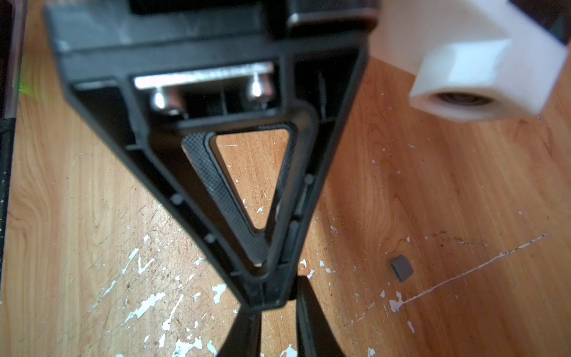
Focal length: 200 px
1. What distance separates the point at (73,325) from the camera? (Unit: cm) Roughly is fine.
17 centimeters
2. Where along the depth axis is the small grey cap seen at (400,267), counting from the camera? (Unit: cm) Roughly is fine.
19 centimeters
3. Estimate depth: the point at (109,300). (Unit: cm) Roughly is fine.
18 centimeters
